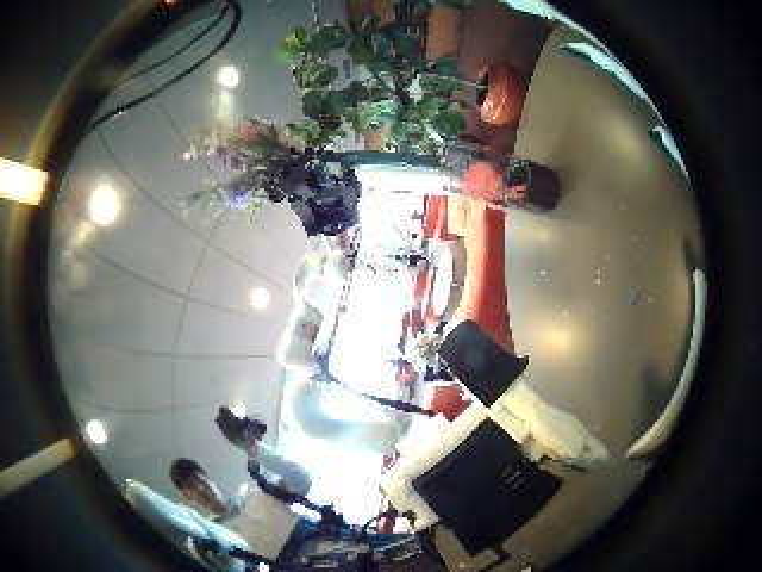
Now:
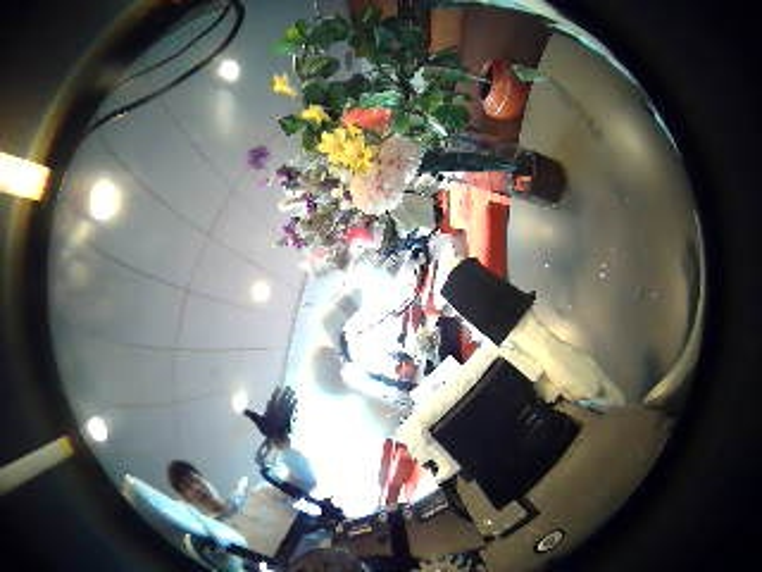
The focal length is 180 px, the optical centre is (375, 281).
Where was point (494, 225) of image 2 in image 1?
[491, 230]
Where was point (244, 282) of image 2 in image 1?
[243, 289]
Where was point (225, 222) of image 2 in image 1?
[224, 229]
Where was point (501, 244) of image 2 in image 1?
[498, 250]
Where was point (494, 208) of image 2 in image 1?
[491, 214]
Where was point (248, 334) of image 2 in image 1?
[248, 341]
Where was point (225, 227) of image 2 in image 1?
[224, 234]
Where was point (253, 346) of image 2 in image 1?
[252, 353]
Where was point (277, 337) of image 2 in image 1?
[276, 344]
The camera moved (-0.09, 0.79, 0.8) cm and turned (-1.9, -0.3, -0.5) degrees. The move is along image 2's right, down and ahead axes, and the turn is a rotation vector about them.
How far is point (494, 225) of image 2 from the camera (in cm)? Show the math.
Match in image 1: (491, 230)
Lens distortion: too large to triangulate
Estimated depth ≈ 83.2 cm
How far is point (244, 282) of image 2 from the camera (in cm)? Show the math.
Match in image 1: (243, 289)
Lens distortion: too large to triangulate
Estimated depth ≈ 178.9 cm
